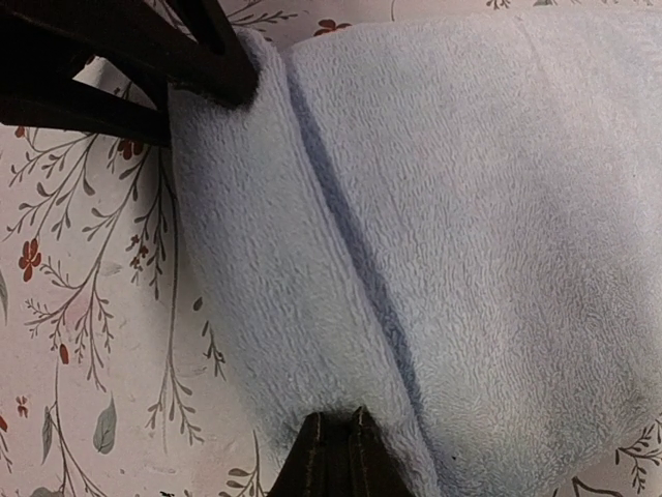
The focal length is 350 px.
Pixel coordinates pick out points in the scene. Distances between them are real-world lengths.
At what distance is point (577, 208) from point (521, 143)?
0.098 ft

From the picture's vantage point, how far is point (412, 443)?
0.089 m

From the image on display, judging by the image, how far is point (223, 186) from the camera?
4.27 inches

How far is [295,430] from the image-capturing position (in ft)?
0.311

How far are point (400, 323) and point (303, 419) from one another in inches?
1.58

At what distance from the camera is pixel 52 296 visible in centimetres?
11.5

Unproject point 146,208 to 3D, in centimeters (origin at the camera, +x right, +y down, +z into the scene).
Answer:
(-7.0, -1.4, 12.0)

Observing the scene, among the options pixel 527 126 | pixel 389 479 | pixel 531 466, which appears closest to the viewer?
pixel 389 479

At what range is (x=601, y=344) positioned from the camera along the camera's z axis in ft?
0.295

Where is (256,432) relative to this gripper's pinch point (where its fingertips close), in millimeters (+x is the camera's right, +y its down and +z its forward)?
(-26, 8, 9)

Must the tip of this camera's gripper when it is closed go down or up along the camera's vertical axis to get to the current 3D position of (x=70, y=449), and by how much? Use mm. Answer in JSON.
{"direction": "down", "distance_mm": 33}

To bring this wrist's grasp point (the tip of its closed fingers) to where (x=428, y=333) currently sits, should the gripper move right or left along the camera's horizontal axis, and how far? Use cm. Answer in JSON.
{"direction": "right", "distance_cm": 2.6}

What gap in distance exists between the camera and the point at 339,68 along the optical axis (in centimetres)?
11.5

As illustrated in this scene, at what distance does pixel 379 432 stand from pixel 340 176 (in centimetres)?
7.6

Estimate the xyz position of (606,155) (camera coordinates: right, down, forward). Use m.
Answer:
(0.105, -0.035, 0.104)

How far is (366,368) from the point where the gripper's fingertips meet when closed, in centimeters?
2.0

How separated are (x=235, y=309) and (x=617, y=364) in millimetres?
128

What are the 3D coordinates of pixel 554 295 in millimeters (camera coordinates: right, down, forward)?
(70, 15, 95)

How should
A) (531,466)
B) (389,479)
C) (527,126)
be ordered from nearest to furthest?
(389,479) < (531,466) < (527,126)

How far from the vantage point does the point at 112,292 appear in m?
0.114

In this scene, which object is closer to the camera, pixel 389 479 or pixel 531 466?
pixel 389 479

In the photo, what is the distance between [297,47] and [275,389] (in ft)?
0.396

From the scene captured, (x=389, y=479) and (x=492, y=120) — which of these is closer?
(x=389, y=479)

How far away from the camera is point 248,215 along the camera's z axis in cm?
10.6

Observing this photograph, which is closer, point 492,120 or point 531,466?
point 531,466

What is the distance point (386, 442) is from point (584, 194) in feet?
0.344

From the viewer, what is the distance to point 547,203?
102mm
